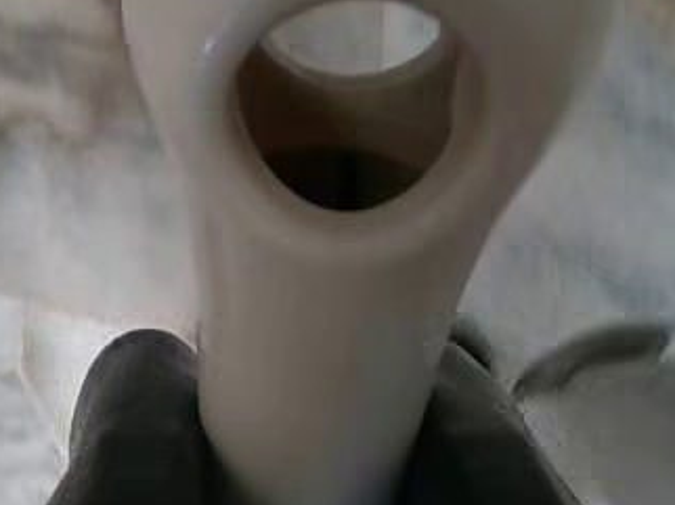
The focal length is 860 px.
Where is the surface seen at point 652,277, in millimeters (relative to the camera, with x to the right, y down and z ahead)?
(222, 20, 643)

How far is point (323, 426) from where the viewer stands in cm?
6.9

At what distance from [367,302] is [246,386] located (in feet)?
0.042

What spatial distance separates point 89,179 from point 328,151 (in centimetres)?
59.9

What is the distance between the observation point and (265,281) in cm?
6.2

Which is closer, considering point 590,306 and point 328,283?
point 328,283

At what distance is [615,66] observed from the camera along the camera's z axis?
645 mm

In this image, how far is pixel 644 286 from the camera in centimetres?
64.3

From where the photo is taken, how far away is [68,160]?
0.632 m

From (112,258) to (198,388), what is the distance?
0.575 metres

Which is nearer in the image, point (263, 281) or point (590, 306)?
point (263, 281)

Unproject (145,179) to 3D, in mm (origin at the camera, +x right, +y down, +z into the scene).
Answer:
(-143, -54, 634)

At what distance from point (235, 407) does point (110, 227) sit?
1.928ft

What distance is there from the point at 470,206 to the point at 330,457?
2.4 centimetres

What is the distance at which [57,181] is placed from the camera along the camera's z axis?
24.87 inches

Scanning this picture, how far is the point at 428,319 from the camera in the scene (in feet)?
0.234

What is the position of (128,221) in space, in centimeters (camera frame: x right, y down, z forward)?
(-15.6, -2.4, 63.4)

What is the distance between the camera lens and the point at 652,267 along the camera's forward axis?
2.112 feet

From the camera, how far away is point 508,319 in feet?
2.084
